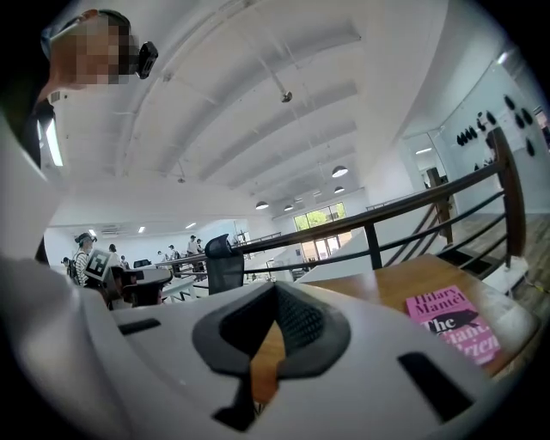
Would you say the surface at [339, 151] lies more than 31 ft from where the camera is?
no
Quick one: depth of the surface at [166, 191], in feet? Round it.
12 ft
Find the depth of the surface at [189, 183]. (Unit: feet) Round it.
14 ft
